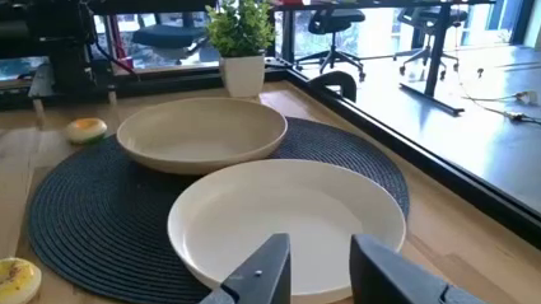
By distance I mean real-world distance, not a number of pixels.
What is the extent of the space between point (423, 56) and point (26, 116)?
3.595m

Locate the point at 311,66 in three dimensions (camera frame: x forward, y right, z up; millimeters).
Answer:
(3633, 360, 735)

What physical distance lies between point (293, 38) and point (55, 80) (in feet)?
9.632

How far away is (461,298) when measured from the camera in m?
0.067

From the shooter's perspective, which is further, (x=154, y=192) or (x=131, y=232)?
(x=154, y=192)

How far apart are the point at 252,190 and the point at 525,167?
8.276 feet

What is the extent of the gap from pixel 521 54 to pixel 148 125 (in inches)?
202.52

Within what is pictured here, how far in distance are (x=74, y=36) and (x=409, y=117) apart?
9.293ft

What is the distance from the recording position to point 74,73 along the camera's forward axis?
66.4 centimetres

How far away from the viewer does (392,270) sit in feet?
0.259

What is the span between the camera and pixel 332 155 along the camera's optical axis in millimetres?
494

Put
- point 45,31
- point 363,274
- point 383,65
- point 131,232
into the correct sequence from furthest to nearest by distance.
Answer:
point 383,65 → point 45,31 → point 131,232 → point 363,274

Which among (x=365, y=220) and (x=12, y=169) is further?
(x=12, y=169)

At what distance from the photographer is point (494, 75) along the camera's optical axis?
3947mm

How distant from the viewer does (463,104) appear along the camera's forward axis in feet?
11.033

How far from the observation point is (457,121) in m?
3.074

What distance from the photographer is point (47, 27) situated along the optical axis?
0.615 m

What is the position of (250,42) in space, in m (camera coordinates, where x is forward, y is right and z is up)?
(0.686, -0.032, 0.177)

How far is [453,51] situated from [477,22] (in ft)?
2.758

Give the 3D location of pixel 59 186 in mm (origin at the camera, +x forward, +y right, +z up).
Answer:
(432, -218, -36)

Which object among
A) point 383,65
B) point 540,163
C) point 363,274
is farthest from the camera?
point 383,65

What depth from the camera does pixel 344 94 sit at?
2.367 ft

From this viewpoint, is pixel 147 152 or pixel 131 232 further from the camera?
pixel 147 152
